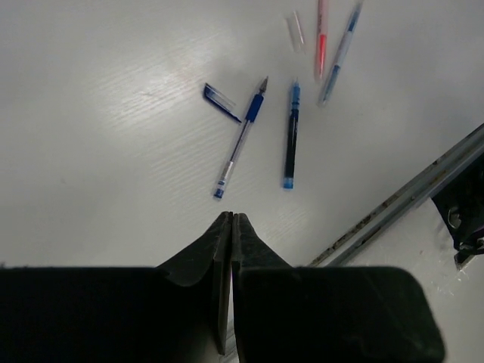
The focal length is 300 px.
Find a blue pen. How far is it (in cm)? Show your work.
Pixel: (288, 184)
Edges: (287, 188), (296, 80)
Apparent span = √((296 − 287)² + (188 − 80)²) = 108 px
Real span ≈ 12.0 cm
Distance from the camera = focal length × real span ÷ apparent span = 300 × 12.0 ÷ 108 = 33.3 cm
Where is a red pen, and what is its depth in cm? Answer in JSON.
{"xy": [320, 24], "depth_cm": 33.8}
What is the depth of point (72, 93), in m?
0.251
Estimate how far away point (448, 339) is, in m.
0.374
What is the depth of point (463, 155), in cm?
40.3
